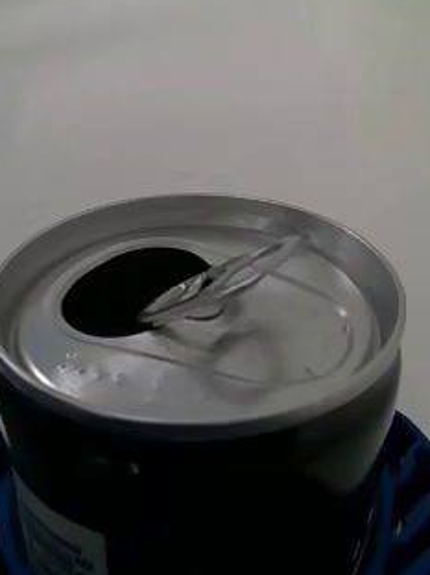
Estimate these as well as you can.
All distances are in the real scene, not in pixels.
Question: How far is the spot at x=11, y=171 away from the spot at x=377, y=211? Round it.
Answer: approximately 16 centimetres

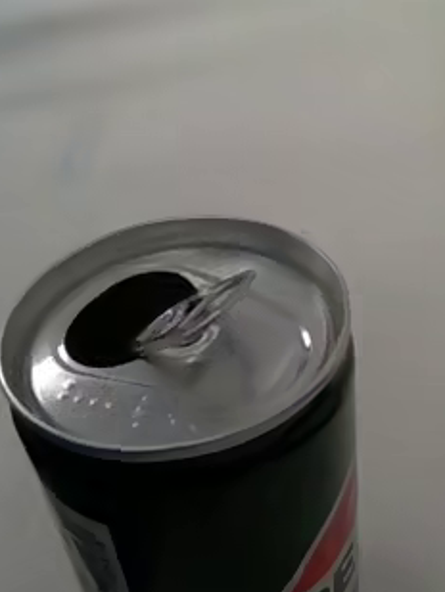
Question: How far is the spot at x=22, y=113 away from the spot at x=16, y=161? Round it.
Answer: approximately 6 centimetres

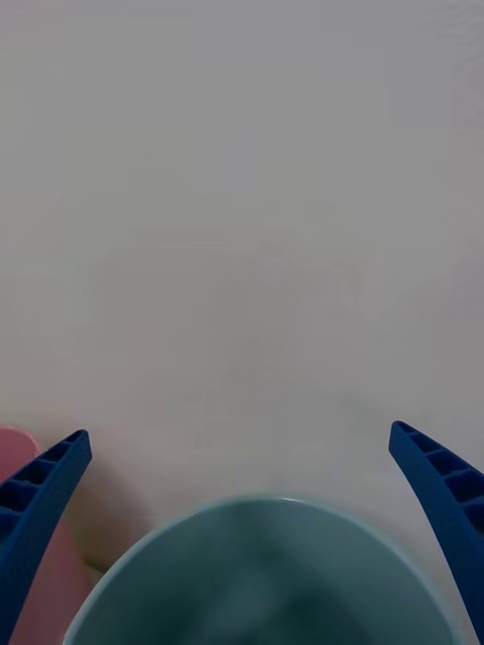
Question: How far is the spot at x=89, y=527 away from the spot at x=279, y=178? Round it.
Answer: approximately 35 centimetres

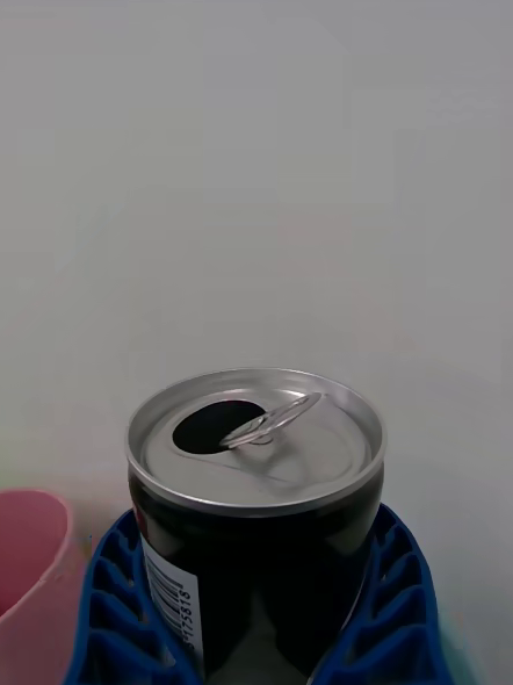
Question: How far is the spot at x=118, y=503 away from the spot at x=287, y=71? Round it.
Answer: approximately 33 centimetres

